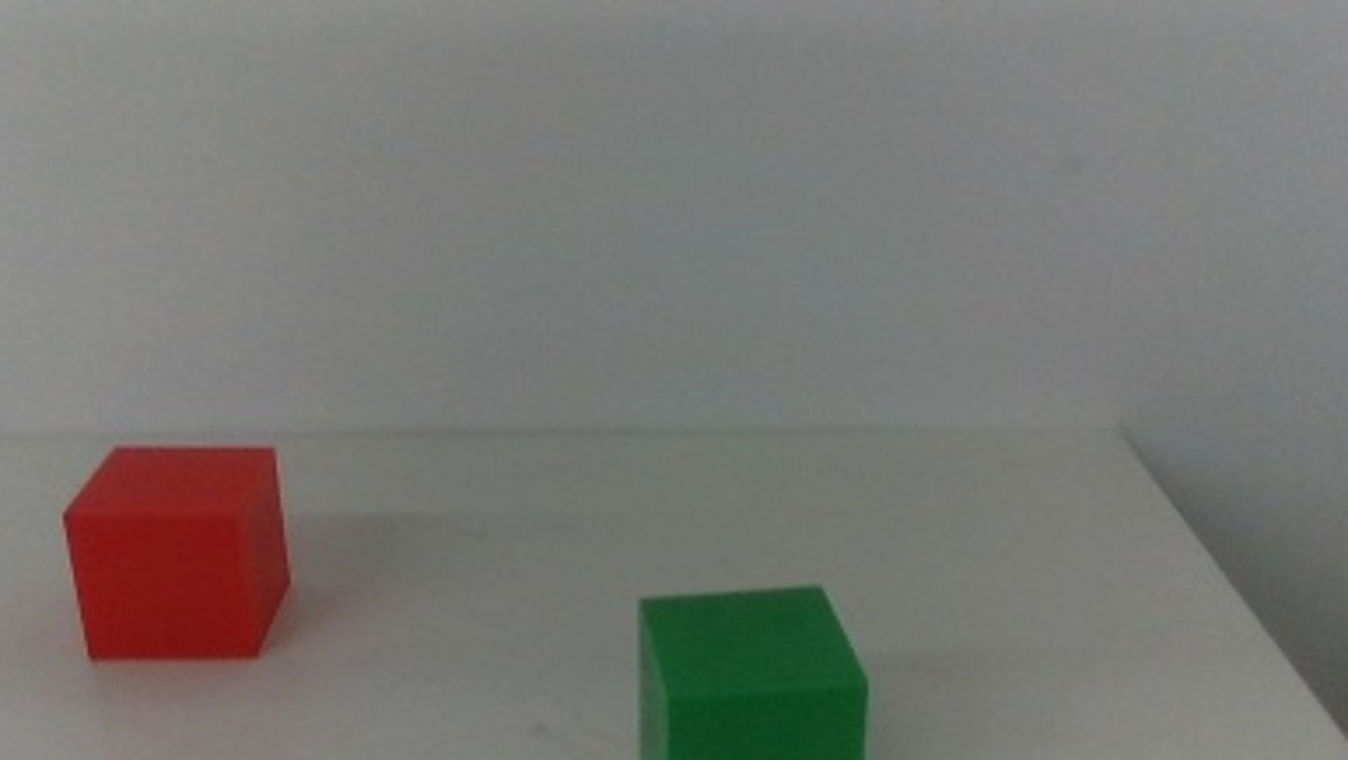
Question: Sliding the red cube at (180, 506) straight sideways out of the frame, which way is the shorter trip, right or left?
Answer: left

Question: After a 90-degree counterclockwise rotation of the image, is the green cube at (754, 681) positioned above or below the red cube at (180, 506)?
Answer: above

